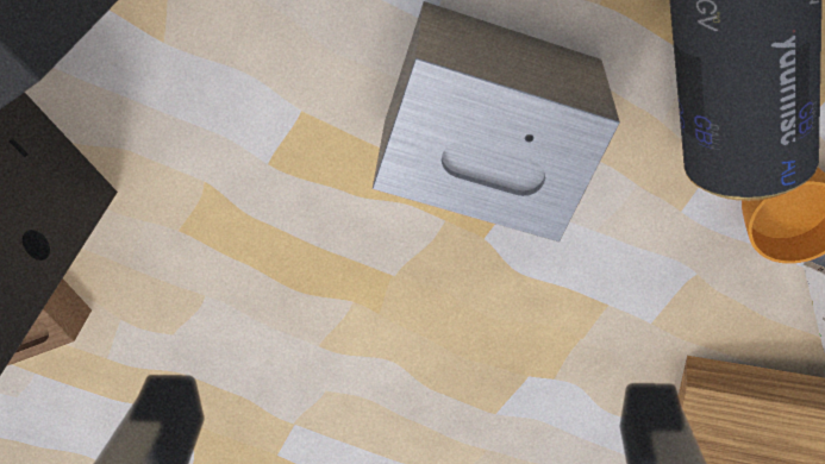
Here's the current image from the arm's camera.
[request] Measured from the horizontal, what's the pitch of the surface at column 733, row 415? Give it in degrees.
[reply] 12
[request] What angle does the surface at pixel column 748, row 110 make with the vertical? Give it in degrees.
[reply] 77
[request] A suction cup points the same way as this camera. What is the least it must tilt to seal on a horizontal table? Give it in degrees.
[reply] 36
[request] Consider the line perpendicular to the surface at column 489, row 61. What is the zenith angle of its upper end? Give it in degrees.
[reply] 90
